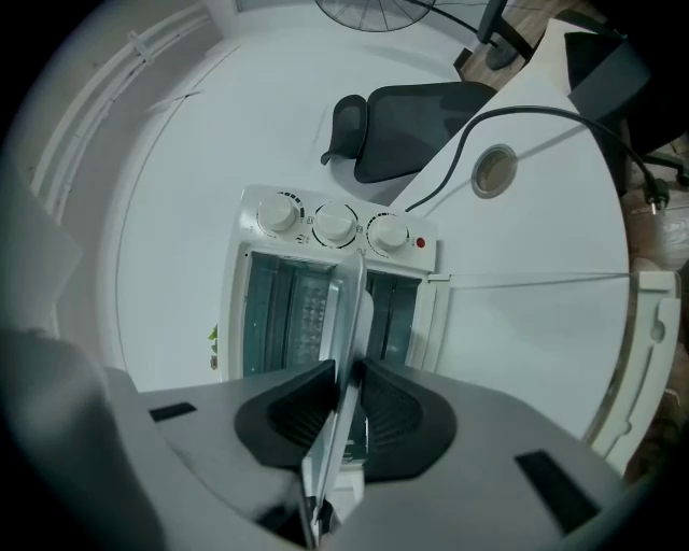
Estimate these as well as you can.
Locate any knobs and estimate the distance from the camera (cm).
x=333, y=224, 15.8 cm

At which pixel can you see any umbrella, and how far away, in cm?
I can't see the umbrella here.

